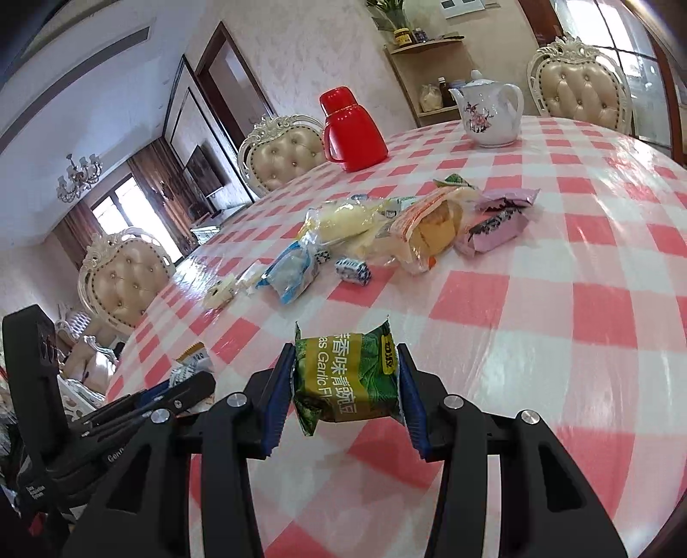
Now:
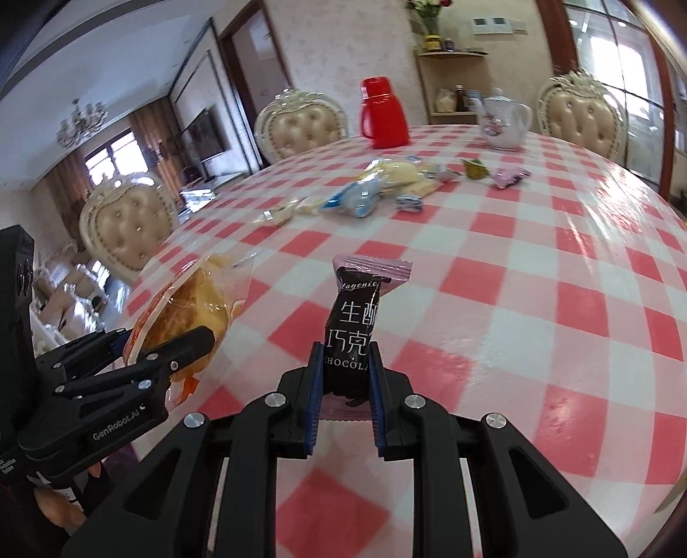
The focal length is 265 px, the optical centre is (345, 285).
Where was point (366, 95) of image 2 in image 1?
[327, 113]
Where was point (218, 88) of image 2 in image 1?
[205, 123]
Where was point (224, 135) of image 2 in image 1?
[221, 169]
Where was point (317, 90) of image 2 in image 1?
[296, 111]
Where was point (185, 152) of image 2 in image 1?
[189, 189]
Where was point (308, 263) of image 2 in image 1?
[227, 376]
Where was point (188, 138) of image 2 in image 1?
[189, 175]
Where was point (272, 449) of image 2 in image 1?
on the gripper
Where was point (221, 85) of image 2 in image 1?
[207, 120]
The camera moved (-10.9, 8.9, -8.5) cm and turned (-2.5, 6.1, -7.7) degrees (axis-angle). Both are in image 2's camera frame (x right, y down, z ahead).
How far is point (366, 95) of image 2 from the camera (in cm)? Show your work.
Same point in image 1: (327, 113)
Lens distortion: too large to triangulate
Depth: about 64.7 cm
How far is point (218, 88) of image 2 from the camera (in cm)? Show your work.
Same point in image 1: (205, 123)
Lens distortion: too large to triangulate
Depth: about 214.8 cm
